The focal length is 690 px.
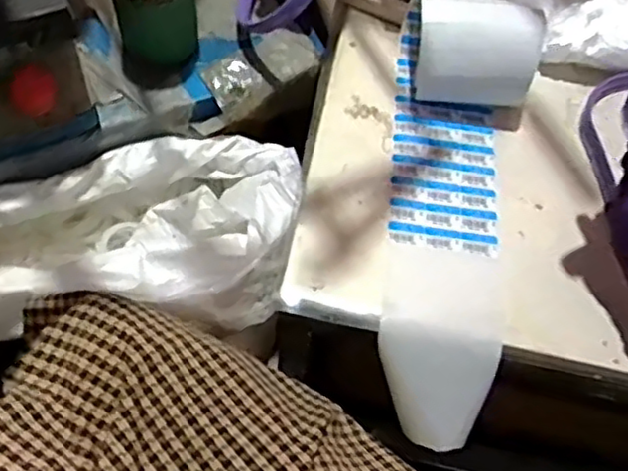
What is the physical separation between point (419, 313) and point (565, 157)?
27.6cm

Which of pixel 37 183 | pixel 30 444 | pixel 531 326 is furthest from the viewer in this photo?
pixel 37 183

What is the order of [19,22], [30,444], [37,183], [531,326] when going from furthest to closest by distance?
1. [37,183]
2. [531,326]
3. [19,22]
4. [30,444]

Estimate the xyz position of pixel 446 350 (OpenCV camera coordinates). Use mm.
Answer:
(119, 103, 627)

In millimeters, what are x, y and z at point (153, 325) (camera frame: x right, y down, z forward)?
(-143, 80, 607)

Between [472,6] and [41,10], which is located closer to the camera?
[41,10]

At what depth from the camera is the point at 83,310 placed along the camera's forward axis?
608mm

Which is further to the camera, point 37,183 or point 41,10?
point 37,183

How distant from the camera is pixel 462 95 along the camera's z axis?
755 mm

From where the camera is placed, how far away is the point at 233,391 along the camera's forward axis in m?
0.598

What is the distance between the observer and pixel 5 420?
0.528m

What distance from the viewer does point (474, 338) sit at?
633 mm

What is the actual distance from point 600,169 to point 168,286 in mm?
475

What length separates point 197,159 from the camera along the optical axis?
0.776 meters

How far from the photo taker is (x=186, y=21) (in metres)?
0.746

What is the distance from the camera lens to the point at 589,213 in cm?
71.9

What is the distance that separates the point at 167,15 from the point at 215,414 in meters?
0.423

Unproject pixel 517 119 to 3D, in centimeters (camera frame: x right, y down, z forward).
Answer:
(22.3, -12.7, 77.0)

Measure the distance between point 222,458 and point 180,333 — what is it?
0.117 metres

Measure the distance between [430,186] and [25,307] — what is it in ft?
1.365

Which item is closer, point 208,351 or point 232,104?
point 208,351

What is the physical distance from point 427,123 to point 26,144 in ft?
1.387

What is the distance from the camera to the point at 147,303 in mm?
655
